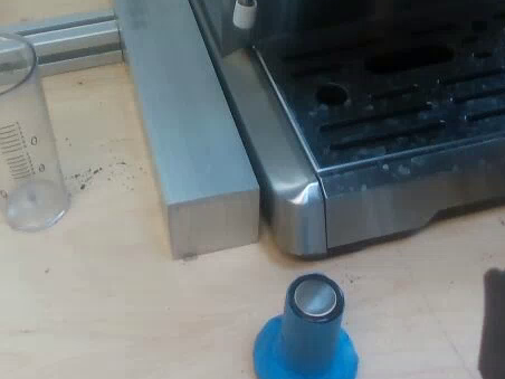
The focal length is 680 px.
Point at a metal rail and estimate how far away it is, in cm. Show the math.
Location: (179, 111)
Endpoints: (131, 74), (208, 55)
Span in the image = √((208 - 131)² + (74 - 55)²) = 79 px
Physical span ≈ 5.0 cm
Depth = focal length · physical span / span in the image = 680 · 5.0 / 79 = 43.0 cm
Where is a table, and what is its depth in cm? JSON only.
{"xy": [101, 334], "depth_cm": 35.8}
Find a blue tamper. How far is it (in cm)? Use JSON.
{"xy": [305, 346], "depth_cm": 29.9}
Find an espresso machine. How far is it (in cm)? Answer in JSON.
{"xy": [402, 88], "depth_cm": 39.1}
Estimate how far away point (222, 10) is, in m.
0.41
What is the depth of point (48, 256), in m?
0.39
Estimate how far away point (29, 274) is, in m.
0.39
